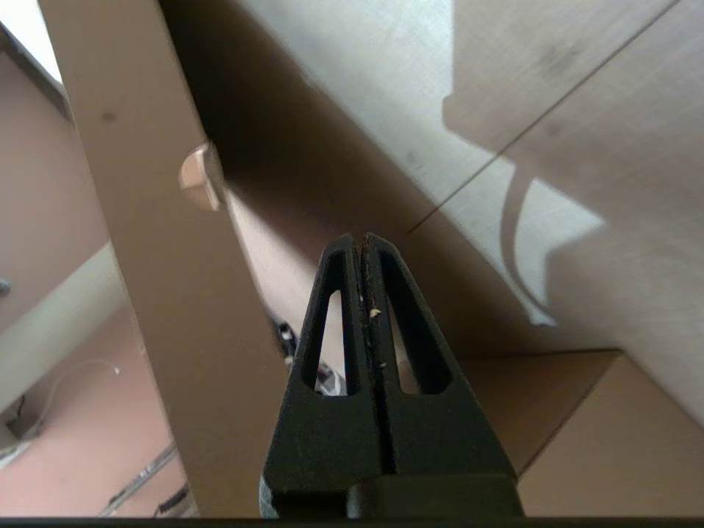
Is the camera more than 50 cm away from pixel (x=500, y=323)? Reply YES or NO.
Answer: NO
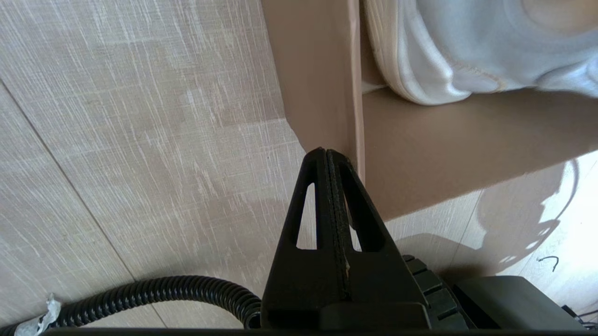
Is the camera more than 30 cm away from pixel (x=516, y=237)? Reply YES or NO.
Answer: YES
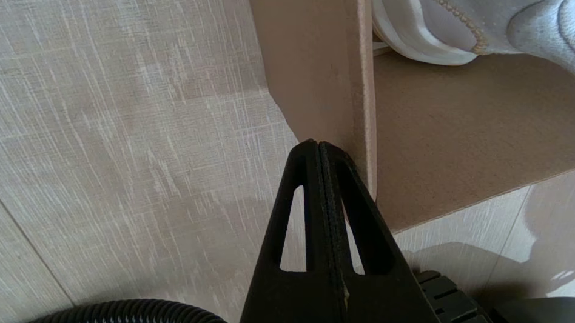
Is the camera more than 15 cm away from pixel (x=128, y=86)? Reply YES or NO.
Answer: YES
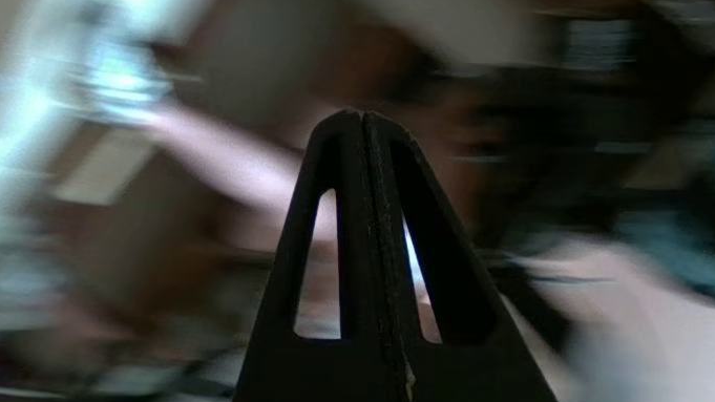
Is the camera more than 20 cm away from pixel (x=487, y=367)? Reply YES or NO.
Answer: NO
